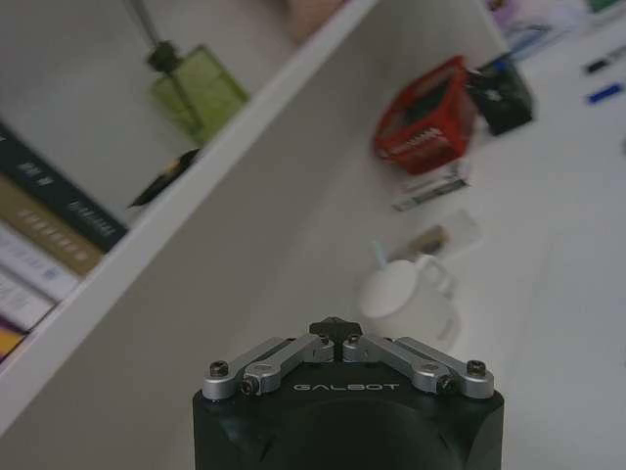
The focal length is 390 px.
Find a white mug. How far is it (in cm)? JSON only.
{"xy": [405, 301], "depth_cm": 40.8}
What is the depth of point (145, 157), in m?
0.47
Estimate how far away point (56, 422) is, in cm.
36.5
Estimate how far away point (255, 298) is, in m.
0.54
